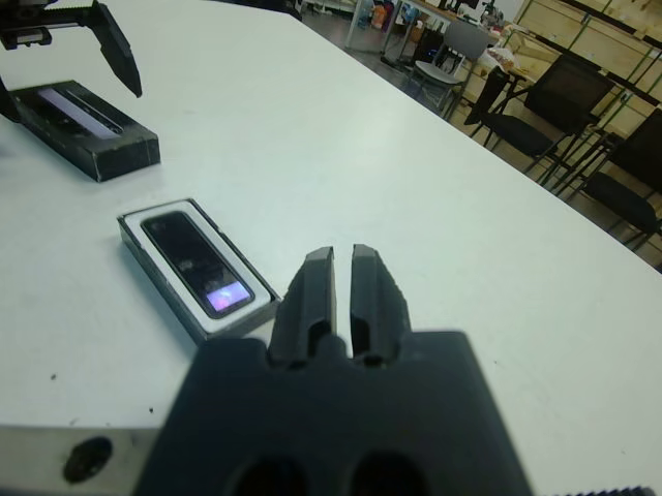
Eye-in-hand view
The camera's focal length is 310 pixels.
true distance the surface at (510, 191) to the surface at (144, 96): 19.4 in
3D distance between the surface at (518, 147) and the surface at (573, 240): 68.3 in
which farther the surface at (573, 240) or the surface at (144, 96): the surface at (573, 240)
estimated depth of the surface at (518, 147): 72.2 in
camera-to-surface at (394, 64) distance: 132.1 in
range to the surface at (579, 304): 12.7 in
